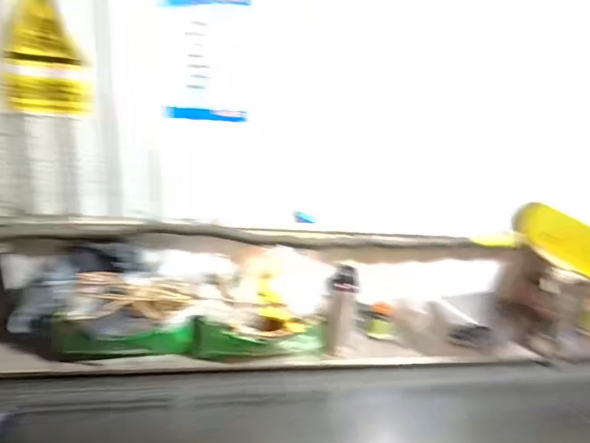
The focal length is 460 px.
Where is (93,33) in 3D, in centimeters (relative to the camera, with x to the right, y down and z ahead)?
(-42.6, -39.7, 97.9)

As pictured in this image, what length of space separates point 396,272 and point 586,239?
484 mm

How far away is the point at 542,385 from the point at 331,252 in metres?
0.66

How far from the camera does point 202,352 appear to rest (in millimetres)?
1123

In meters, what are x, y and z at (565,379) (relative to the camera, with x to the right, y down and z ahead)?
(0.691, 0.403, 1.182)

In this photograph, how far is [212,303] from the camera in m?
1.10

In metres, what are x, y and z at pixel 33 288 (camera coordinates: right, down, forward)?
(-0.642, 0.163, 1.134)

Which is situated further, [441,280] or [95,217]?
[441,280]

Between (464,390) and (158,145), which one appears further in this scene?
(464,390)

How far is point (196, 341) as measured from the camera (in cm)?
110.0

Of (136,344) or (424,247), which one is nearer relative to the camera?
(136,344)

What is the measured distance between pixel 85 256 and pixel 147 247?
0.15m

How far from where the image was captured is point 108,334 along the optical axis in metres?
1.03

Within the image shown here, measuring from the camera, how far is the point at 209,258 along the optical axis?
1228 millimetres

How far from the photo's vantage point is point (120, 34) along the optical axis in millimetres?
989

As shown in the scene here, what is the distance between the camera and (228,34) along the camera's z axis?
1.03 meters

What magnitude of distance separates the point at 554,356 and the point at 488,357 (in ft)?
0.52

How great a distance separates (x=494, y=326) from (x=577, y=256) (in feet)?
0.99

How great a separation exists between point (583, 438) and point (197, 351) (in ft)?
3.24

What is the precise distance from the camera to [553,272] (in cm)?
111.6

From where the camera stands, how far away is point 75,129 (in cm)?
103.6
